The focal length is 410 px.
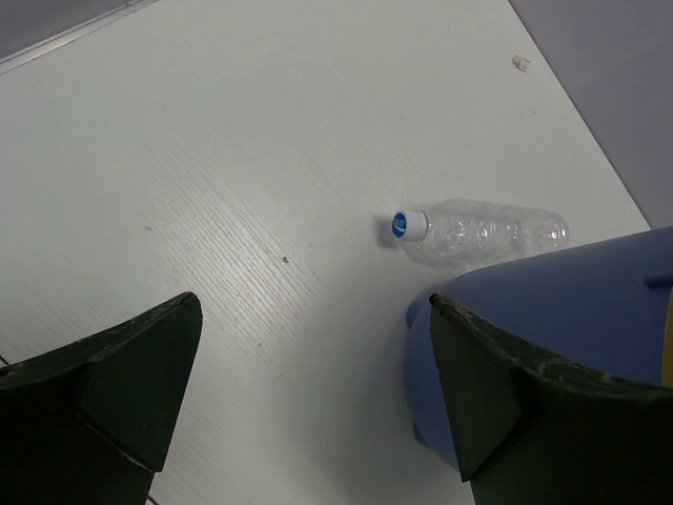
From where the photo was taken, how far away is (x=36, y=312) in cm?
29.9

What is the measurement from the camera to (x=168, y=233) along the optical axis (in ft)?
1.127

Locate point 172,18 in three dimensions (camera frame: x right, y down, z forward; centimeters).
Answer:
(-14.1, -21.5, 36.9)

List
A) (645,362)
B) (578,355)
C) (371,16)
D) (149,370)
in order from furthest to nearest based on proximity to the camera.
1. (371,16)
2. (578,355)
3. (645,362)
4. (149,370)

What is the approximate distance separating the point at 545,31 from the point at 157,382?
0.657 meters

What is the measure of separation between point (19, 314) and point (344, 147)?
0.312 meters

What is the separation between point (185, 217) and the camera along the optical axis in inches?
13.80

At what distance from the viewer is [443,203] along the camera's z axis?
0.432 metres

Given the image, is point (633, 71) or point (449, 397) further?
point (633, 71)

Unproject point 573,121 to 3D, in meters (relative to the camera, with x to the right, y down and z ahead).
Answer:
(0.351, -0.194, 0.586)

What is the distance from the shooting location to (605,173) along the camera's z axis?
23.67 inches

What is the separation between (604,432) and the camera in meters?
0.056

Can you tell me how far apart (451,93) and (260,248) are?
1.012 feet

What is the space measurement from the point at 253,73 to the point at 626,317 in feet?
1.169

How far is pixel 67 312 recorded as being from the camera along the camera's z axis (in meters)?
0.307

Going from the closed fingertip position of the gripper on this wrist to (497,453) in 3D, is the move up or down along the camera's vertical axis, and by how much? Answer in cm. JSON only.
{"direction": "down", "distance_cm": 2.7}

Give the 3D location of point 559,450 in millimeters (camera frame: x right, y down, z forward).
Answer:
(38, 32, 66)

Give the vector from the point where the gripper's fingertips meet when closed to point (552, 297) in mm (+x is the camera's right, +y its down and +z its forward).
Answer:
(147, 9, 110)

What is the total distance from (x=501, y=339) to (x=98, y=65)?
1.238 ft

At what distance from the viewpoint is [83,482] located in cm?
8.0

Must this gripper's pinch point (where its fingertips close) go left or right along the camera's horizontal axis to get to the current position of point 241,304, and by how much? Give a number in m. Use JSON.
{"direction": "left", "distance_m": 0.071}

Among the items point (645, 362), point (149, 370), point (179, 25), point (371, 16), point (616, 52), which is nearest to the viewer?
point (149, 370)

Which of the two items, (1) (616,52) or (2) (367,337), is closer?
(2) (367,337)

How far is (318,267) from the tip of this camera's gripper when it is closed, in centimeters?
24.5

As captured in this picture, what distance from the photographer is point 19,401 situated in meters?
0.063

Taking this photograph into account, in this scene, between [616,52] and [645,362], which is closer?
[645,362]

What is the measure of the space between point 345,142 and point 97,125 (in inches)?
8.88
